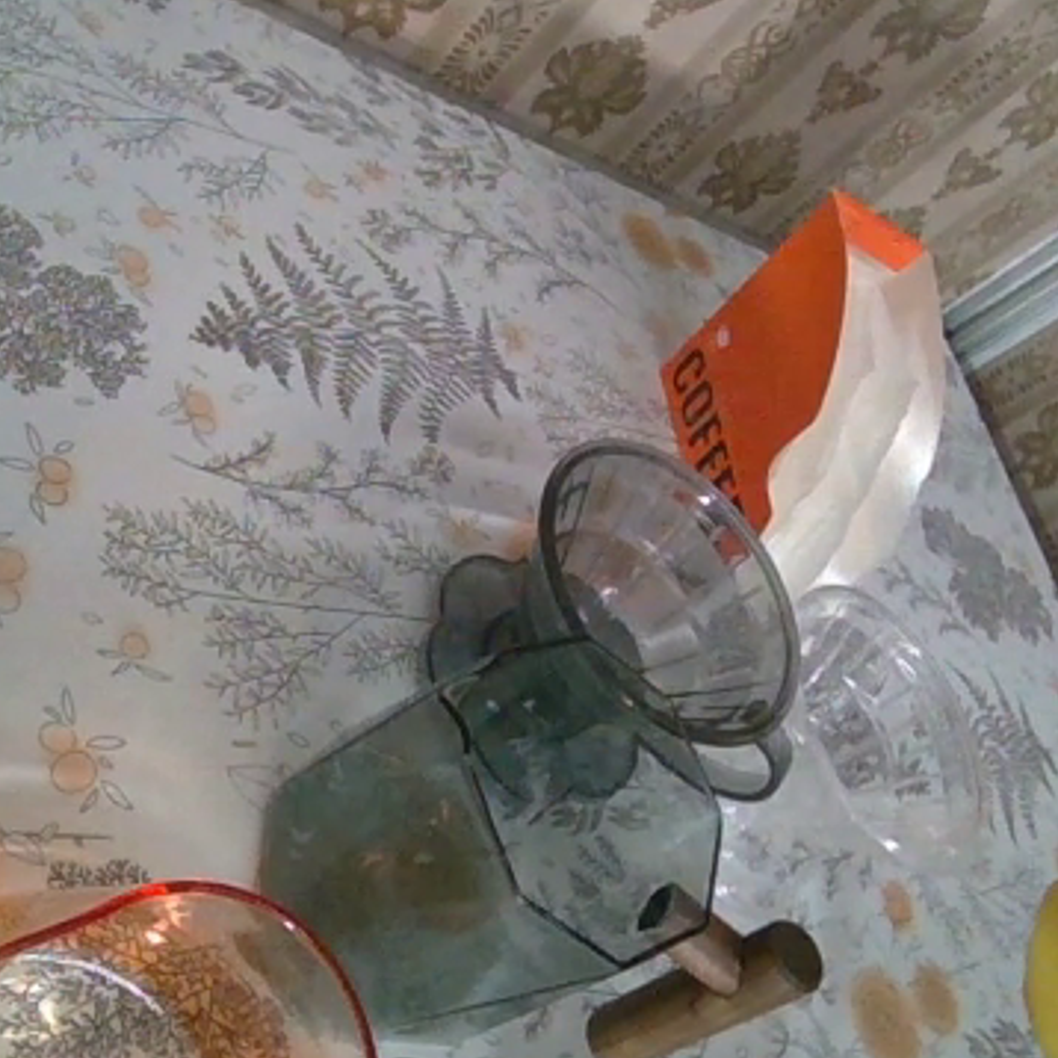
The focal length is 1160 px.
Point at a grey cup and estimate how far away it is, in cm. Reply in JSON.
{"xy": [486, 843], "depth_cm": 25.5}
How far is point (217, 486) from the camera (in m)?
0.378
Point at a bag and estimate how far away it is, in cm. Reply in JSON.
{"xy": [826, 400], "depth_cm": 47.3}
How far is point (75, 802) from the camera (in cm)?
30.0
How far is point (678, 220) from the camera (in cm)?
67.8
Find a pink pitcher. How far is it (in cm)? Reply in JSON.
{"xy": [146, 1053], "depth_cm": 28.1}
